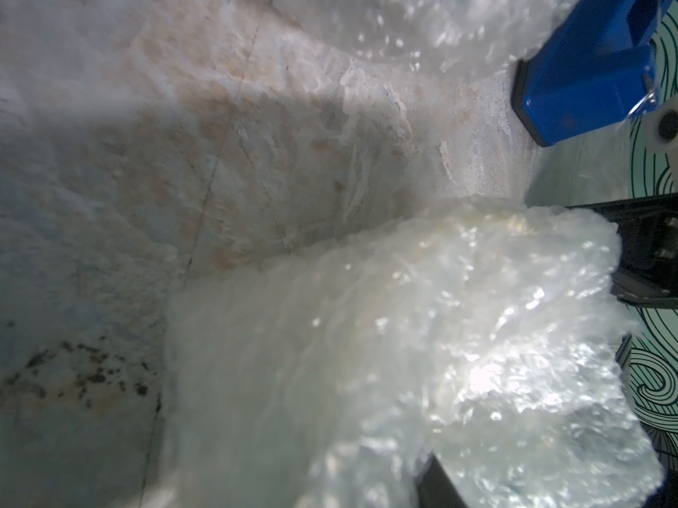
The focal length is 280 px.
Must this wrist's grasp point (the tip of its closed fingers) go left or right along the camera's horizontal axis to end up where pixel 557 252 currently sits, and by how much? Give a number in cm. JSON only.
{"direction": "right", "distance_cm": 6.4}

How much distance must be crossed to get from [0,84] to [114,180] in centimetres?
2.8

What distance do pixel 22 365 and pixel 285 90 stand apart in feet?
0.358

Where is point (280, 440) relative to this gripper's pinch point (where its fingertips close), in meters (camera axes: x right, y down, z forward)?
(-0.011, -0.015, -0.035)

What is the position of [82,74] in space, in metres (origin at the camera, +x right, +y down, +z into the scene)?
(-0.067, -0.044, 0.074)

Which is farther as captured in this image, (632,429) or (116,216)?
(632,429)

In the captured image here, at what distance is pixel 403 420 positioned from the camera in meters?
0.060

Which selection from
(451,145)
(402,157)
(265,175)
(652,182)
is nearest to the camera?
(265,175)

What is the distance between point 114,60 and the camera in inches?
3.06

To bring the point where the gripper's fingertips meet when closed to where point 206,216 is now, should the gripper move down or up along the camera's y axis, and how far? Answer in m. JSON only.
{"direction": "up", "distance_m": 0.063}

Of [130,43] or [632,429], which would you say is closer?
[130,43]

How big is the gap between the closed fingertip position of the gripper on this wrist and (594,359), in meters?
0.094

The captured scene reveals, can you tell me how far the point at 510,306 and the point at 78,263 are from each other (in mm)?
117

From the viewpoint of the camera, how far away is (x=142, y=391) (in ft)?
0.281

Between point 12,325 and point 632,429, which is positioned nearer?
point 12,325

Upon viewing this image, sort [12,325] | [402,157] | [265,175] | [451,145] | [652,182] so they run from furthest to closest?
[652,182]
[451,145]
[402,157]
[265,175]
[12,325]

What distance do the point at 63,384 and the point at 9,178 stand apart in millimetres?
51

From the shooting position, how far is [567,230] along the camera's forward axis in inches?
3.45

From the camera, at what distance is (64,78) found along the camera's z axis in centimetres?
7.2

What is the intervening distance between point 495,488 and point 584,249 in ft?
0.245

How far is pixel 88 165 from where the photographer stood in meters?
0.076

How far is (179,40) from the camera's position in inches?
3.39

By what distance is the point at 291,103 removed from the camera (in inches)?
4.25

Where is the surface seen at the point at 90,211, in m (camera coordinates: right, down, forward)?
(-0.068, -0.011, 0.077)

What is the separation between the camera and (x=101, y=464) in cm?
8.1

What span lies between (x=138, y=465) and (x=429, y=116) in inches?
7.29

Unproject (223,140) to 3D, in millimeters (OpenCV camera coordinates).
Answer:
(-39, -36, 95)
